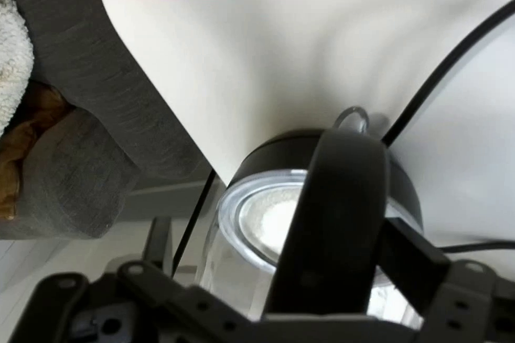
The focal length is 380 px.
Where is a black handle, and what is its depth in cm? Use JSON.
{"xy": [327, 221], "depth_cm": 15.6}
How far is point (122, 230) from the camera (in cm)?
187.7
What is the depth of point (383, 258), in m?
0.16
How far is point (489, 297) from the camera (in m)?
0.10
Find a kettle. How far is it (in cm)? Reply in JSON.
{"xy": [239, 234], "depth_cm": 32.9}
